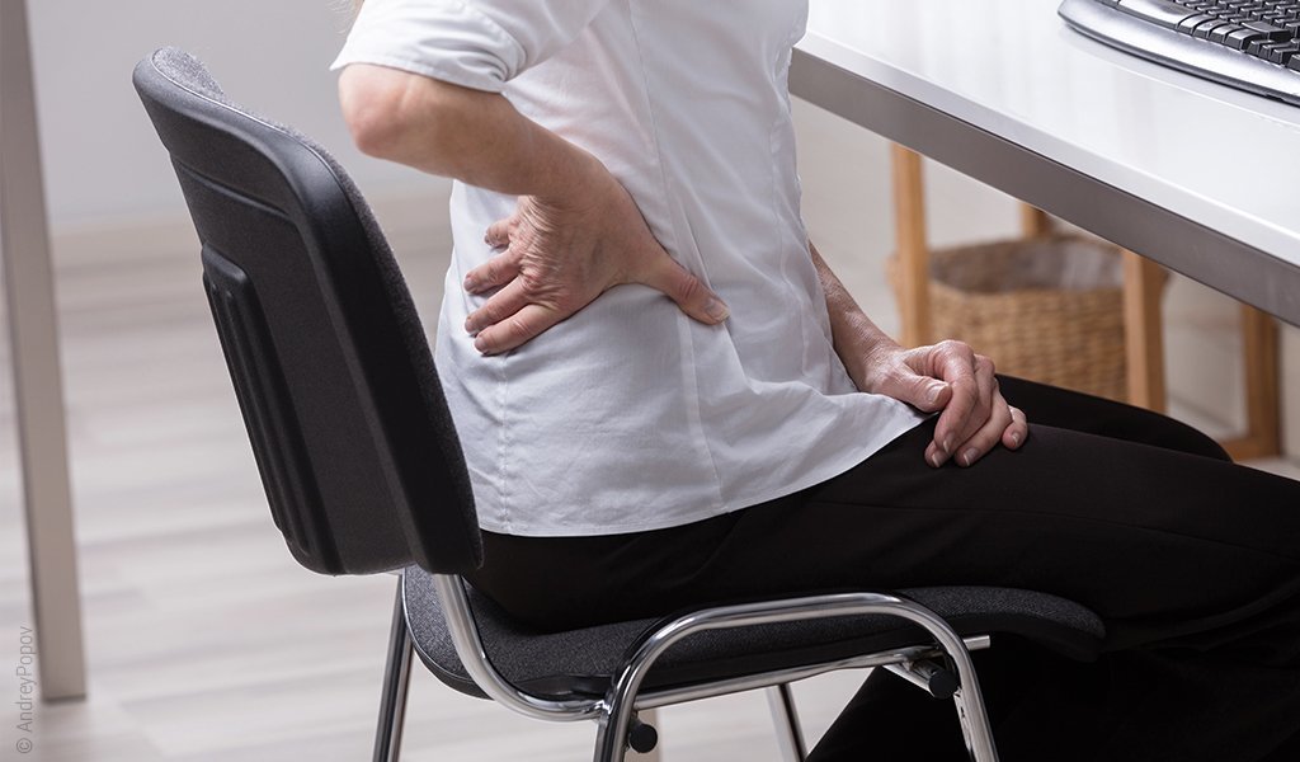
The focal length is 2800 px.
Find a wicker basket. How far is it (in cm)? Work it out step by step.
Position in the image: (1036, 307)
Edge pixels: (890, 263), (1122, 338)
Size in the image = sqrt((1122 - 890)^2 + (338 - 263)^2) = 244 px
Actual size ≈ 31.4 cm
Depth = focal length * actual size / size in the image = 2800 * 31.4 / 244 = 360.3 cm
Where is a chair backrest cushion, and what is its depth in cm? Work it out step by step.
Position in the image: (316, 337)
Edge pixels: (183, 52), (433, 570)
Size in the image = sqrt((433 - 183)^2 + (570 - 52)^2) = 575 px
Actual size ≈ 34.5 cm
Depth = focal length * actual size / size in the image = 2800 * 34.5 / 575 = 168.0 cm
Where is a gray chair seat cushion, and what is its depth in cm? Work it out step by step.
Position in the image: (733, 645)
Edge pixels: (420, 650), (1101, 624)
Size in the image = sqrt((1101 - 420)^2 + (650 - 624)^2) = 681 px
Actual size ≈ 43.7 cm
Depth = focal length * actual size / size in the image = 2800 * 43.7 / 681 = 179.7 cm
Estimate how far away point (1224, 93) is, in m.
1.863
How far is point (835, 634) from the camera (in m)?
1.790
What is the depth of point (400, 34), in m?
1.669
